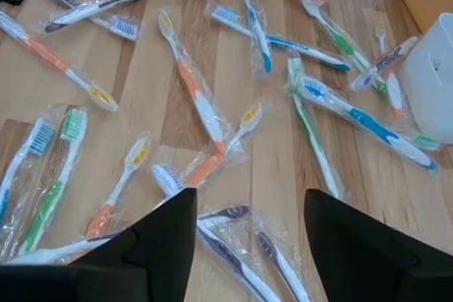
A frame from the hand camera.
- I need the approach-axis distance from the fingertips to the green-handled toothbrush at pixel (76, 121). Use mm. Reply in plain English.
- The green-handled toothbrush at pixel (76, 121) lies ahead of the gripper tips, along the gripper axis, by 166 mm.
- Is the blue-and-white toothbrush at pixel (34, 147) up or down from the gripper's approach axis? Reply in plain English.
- In the gripper's frame, the vertical direction toward the blue-and-white toothbrush at pixel (34, 147) is down.
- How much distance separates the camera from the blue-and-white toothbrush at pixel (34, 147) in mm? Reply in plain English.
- Seen from the camera, the blue-and-white toothbrush at pixel (34, 147) lies at a depth of 256 mm.
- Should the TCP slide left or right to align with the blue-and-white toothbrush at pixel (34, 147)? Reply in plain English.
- Compared with the jaws, the blue-and-white toothbrush at pixel (34, 147) is off to the left.
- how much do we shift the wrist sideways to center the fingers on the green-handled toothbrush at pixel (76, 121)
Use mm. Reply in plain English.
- Laterally, the green-handled toothbrush at pixel (76, 121) lies away from the gripper tips by 135 mm to the left.
